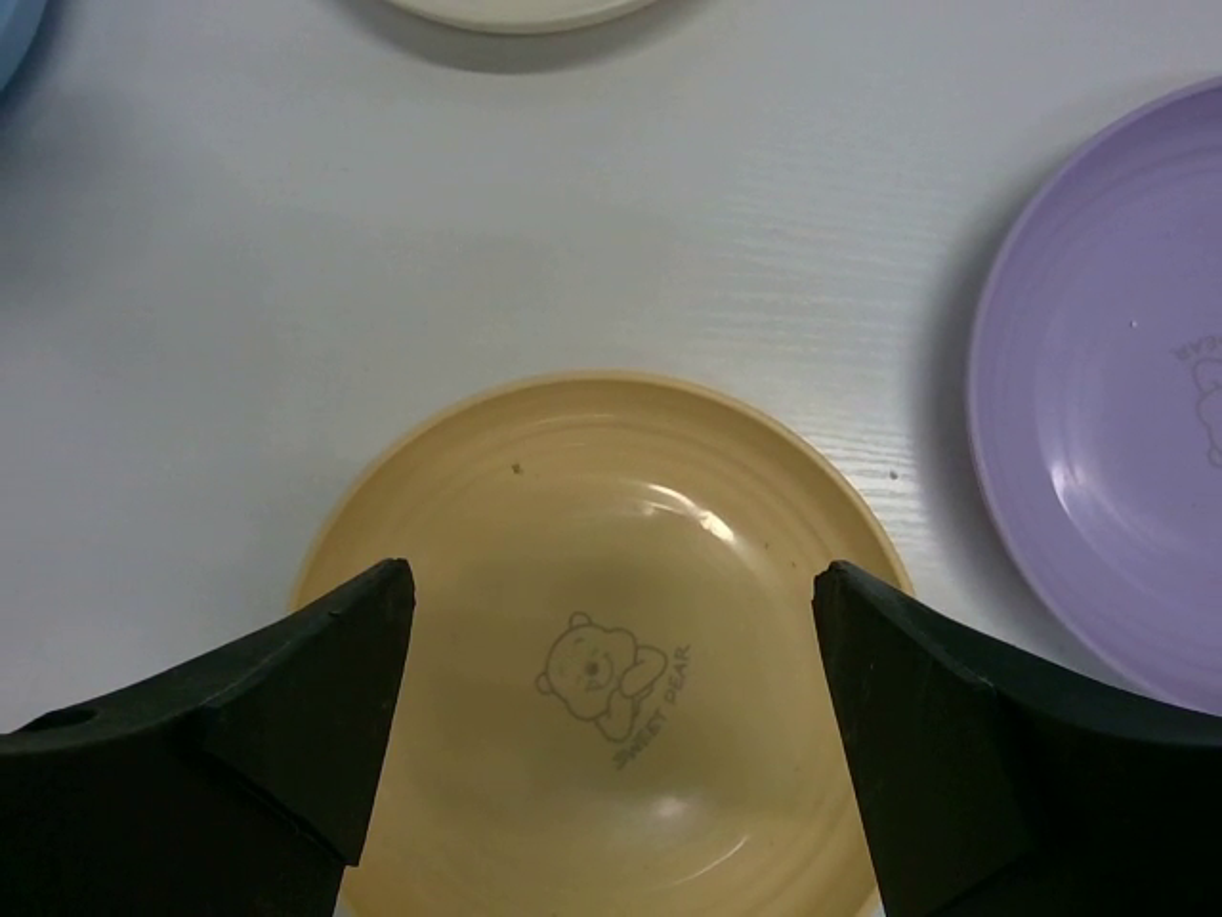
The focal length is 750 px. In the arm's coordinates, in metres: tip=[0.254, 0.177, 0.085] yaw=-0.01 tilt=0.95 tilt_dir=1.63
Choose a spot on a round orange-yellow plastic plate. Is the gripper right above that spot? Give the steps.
Round orange-yellow plastic plate: pixel (617, 740)
Where the gripper would land: (643, 561)
Offset right in the image ≈ -0.008 m
Offset up in the image ≈ -0.057 m
Image right, in the arm's axes = (cos(yaw), sin(yaw)) = (cos(-0.01), sin(-0.01)) = (1.000, -0.010)
Image up, in the arm's axes = (-sin(yaw), cos(yaw)) = (0.010, 1.000)
Move = offset right × image right + offset up × image up = -0.008 × (1.000, -0.010) + (-0.057) × (0.010, 1.000) = (-0.009, -0.057) m
Target = tip + move = (0.254, 0.177) + (-0.009, -0.057) = (0.245, 0.120) m
Length of the move = √((-0.009)² + (-0.057)²) = 0.058 m
Lined up (within 0.02 m)? 0.058 ≥ 0.02, so no
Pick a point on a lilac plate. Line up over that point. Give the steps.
Lilac plate: pixel (1096, 344)
Where the gripper would land: (643, 561)
Offset right in the image ≈ 0.146 m
Offset up in the image ≈ 0.067 m
Image right, in the arm's axes = (cos(yaw), sin(yaw)) = (cos(-0.01), sin(-0.01)) = (1.000, -0.010)
Image up, in the arm's axes = (-sin(yaw), cos(yaw)) = (0.010, 1.000)
Move = offset right × image right + offset up × image up = 0.146 × (1.000, -0.010) + 0.067 × (0.010, 1.000) = (0.147, 0.066) m
Target = tip + move = (0.254, 0.177) + (0.147, 0.066) = (0.401, 0.243) m
Length of the move = √(0.147² + 0.066²) = 0.161 m
Already lined up (within 0.02 m)? 0.161 ≥ 0.02, so no
